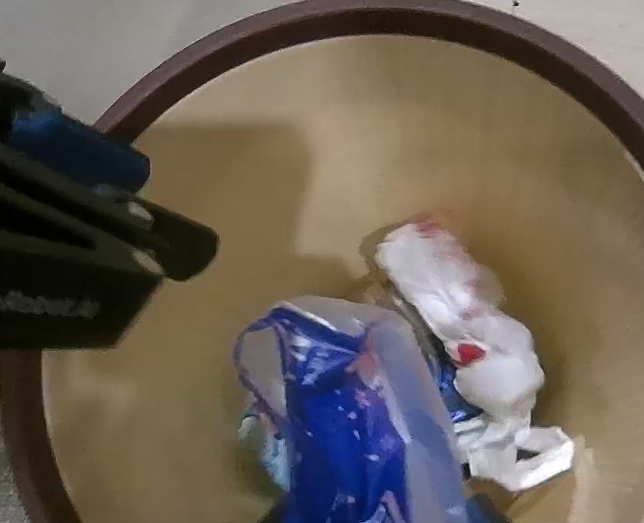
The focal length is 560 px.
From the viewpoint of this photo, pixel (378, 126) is 10.2 inches away.
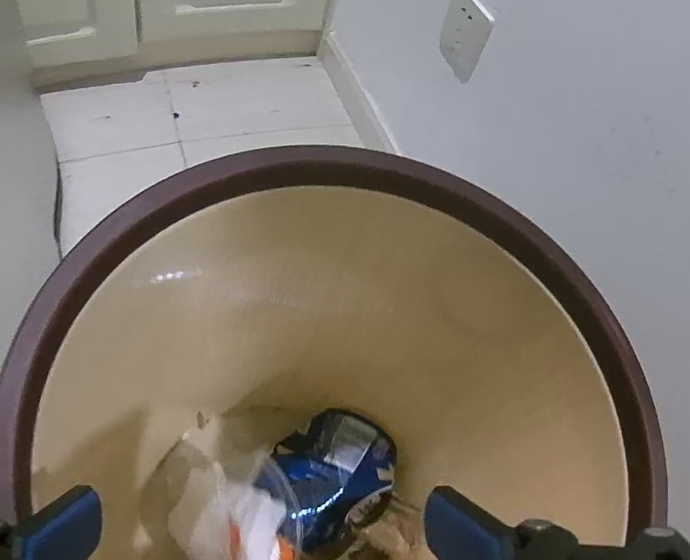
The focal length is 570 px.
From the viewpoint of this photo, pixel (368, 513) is 14.5 inches away.
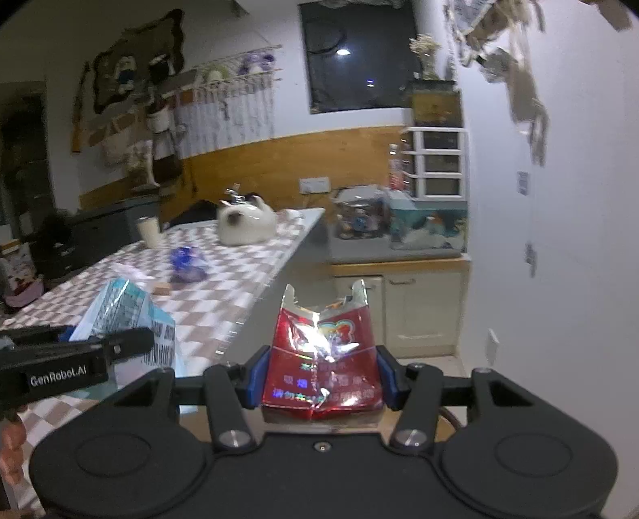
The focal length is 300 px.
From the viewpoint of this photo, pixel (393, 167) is 52.5 inches away.
